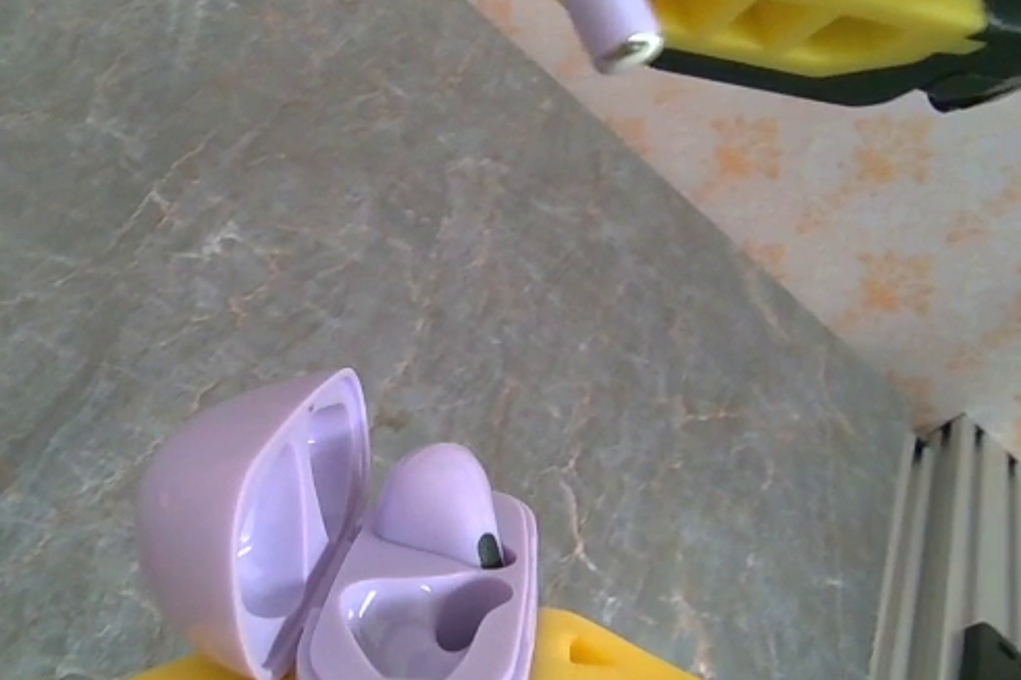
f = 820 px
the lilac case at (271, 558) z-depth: 7.6 centimetres
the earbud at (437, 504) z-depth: 8.7 centimetres
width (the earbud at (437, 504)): 1.2 centimetres
